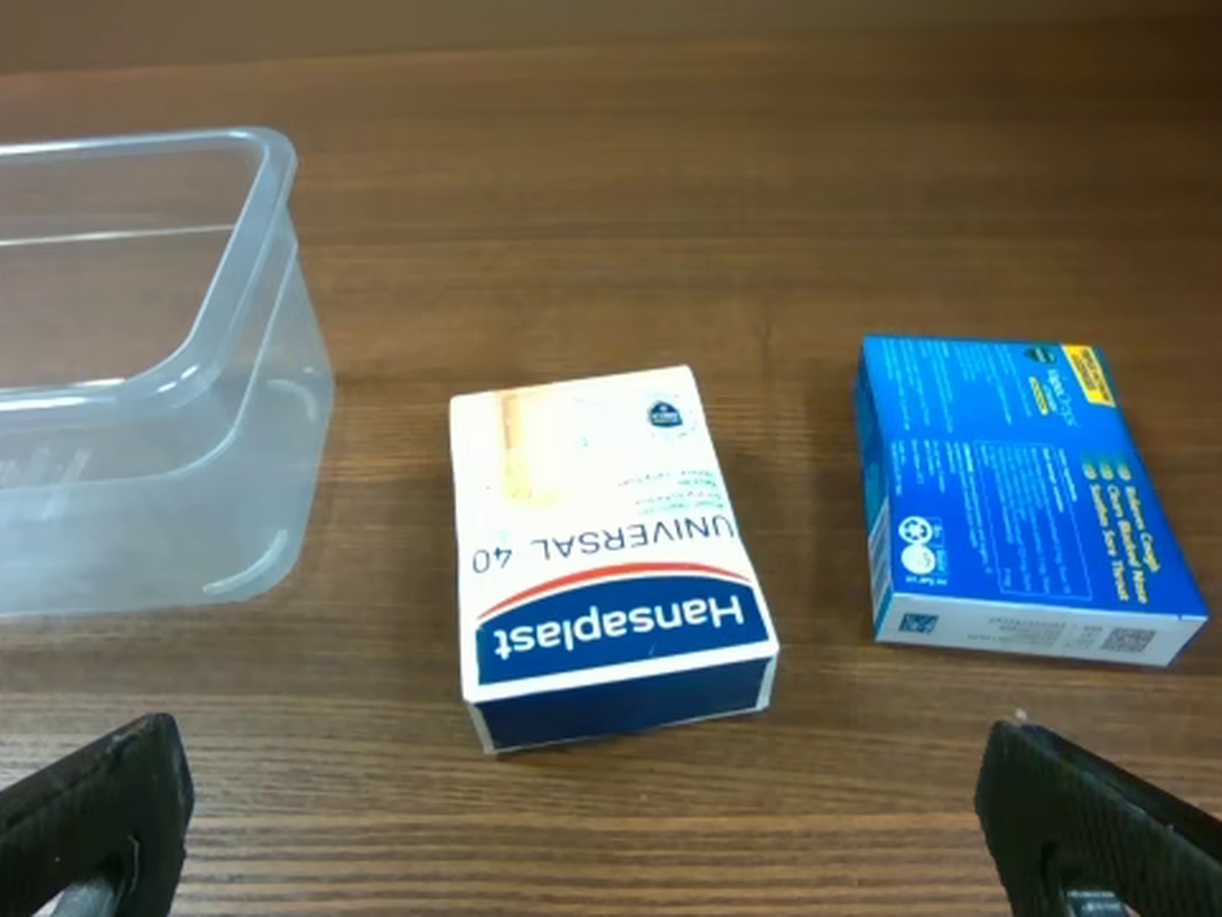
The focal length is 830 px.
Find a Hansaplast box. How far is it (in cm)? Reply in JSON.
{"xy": [609, 561], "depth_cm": 22.0}
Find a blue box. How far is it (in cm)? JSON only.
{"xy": [1022, 500], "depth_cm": 23.9}
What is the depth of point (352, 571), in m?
0.270
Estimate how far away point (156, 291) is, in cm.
38.1
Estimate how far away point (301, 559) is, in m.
0.274
